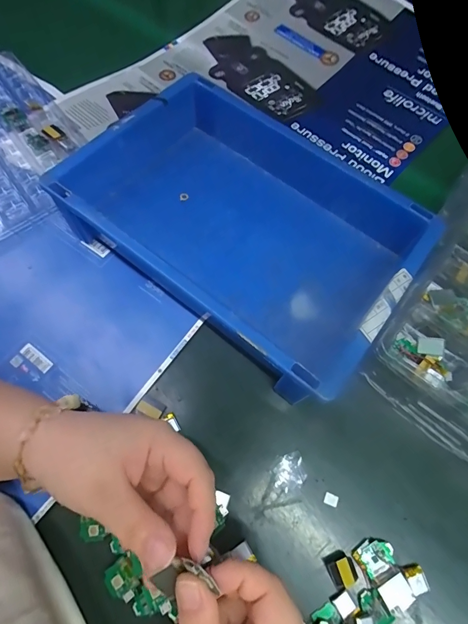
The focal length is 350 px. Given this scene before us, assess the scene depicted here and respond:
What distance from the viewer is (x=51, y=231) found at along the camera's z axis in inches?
14.07

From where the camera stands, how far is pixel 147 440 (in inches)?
8.51

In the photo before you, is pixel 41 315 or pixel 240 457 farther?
pixel 41 315

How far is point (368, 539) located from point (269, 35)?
0.650 m

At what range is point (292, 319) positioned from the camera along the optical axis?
320 mm

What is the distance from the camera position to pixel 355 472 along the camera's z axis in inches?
11.33

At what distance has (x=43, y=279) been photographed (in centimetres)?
34.6

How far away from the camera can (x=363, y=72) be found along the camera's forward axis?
19.63 inches

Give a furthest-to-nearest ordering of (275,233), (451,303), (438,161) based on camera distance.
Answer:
1. (438,161)
2. (275,233)
3. (451,303)

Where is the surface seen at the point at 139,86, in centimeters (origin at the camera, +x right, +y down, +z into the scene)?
(-12.8, -30.5, 47.5)

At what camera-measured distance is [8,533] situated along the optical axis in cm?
21.8

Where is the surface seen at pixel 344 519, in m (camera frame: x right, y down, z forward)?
(0.087, 0.164, 0.278)

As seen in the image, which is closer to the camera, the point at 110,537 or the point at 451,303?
the point at 110,537

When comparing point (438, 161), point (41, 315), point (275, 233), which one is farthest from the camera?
point (438, 161)

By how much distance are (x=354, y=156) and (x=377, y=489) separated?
372 mm

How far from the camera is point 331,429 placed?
29.8 cm

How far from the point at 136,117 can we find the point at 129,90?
0.520ft

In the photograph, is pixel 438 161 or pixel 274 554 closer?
pixel 274 554

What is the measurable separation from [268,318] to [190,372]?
0.283 ft

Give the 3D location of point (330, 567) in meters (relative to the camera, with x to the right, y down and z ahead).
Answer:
(0.073, 0.193, 0.266)

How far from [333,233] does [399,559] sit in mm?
293

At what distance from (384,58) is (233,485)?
591 mm

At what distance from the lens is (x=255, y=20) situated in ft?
1.783
